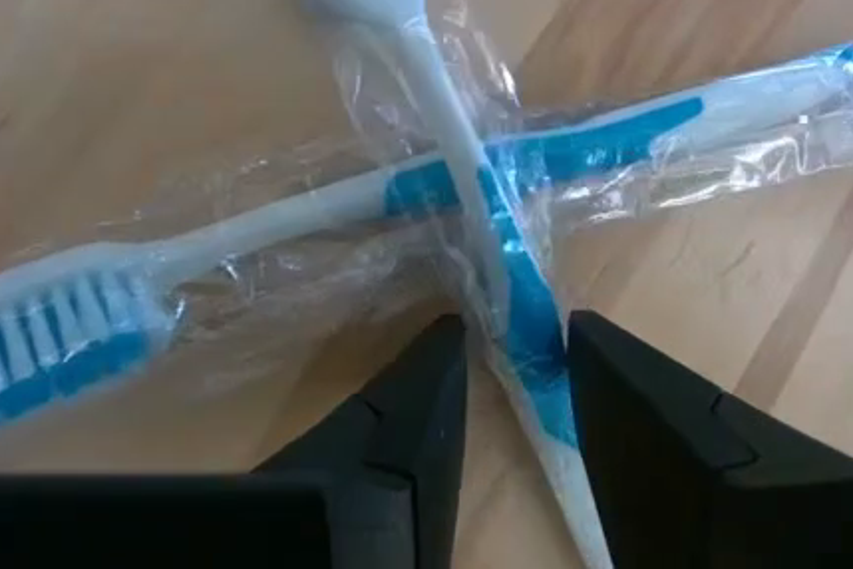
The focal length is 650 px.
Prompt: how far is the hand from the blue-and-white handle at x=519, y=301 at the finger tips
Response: ~7 mm.

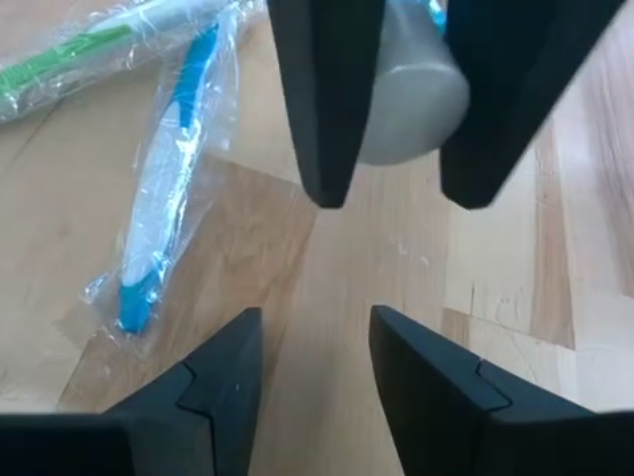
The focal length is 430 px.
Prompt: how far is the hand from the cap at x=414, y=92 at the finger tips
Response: ~63 mm.

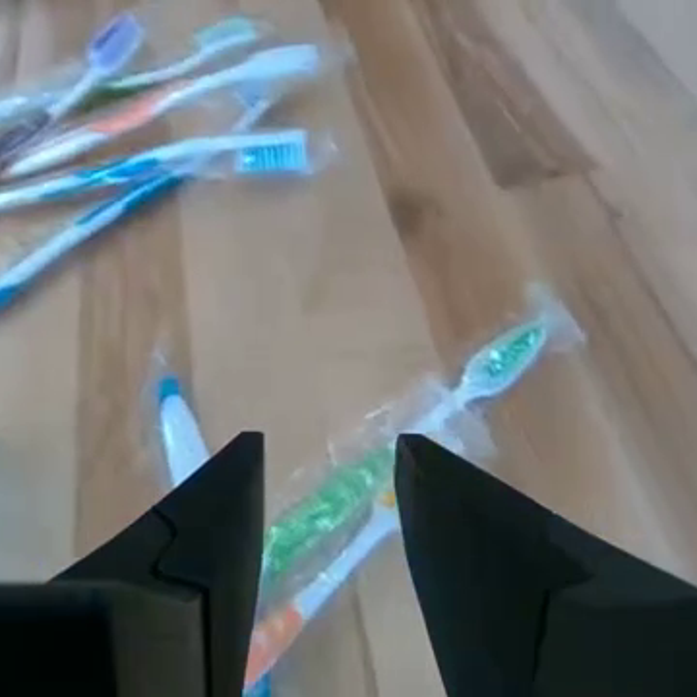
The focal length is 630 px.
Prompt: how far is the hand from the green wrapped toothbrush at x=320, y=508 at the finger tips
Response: ~95 mm.

